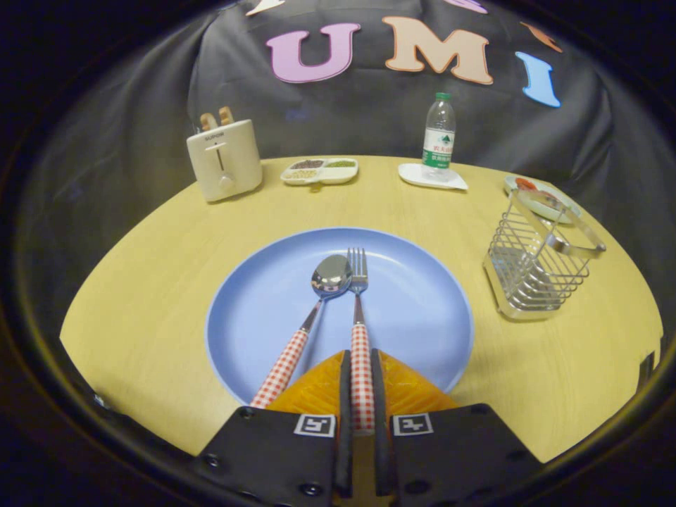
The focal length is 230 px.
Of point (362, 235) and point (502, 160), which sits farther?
point (502, 160)

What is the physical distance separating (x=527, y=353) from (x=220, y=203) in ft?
1.731

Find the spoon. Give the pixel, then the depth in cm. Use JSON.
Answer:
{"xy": [324, 292], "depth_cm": 19.7}

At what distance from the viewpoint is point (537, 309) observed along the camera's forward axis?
0.146 meters

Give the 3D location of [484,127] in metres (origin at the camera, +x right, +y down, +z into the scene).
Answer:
(0.432, -0.461, 0.501)

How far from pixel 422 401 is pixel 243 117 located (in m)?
0.904

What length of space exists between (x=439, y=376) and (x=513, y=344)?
8.5cm

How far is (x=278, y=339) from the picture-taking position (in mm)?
163

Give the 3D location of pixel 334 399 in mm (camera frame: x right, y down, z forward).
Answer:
(-4, 72, 81)

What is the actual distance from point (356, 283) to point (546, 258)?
27.6 cm

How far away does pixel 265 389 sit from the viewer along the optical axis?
0.098 meters

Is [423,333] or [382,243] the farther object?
[382,243]

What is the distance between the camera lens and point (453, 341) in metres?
0.139

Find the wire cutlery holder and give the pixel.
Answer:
(539, 271)

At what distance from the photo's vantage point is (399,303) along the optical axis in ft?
0.611

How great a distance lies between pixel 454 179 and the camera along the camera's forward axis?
430 millimetres

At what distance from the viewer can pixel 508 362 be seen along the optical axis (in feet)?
0.415

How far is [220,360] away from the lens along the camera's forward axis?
129 mm

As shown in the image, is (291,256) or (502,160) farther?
(502,160)

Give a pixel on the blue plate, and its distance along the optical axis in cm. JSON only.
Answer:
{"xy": [260, 310], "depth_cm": 18.8}
